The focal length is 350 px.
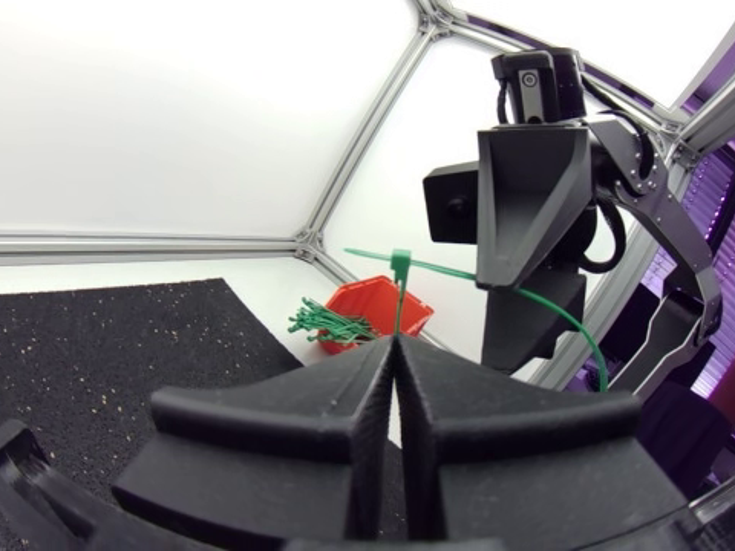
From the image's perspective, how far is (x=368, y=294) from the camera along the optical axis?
737 mm

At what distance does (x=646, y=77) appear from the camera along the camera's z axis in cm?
43.6

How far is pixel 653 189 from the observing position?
0.20 m

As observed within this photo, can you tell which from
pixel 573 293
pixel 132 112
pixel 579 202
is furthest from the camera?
pixel 132 112

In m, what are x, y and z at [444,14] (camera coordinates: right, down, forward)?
(0.186, -0.662, 0.686)

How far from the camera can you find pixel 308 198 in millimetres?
905

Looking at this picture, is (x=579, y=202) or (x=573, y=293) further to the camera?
(x=573, y=293)

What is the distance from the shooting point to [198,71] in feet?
1.48

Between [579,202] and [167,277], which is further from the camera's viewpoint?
[167,277]

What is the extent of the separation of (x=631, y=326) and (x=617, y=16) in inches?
61.48

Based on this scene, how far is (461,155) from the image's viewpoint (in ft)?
2.53

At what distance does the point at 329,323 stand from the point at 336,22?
59.8cm

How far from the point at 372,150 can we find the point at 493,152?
800mm

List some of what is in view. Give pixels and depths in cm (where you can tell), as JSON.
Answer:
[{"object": "red box", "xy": [382, 299], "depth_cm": 76.7}, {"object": "green cable tie", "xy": [401, 271]}, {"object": "black mat", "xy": [74, 352]}]

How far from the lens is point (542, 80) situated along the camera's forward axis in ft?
0.39

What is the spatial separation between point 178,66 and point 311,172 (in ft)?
1.52

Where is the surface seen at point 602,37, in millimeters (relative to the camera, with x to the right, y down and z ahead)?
(451, -458, 439)

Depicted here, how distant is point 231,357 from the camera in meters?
0.47
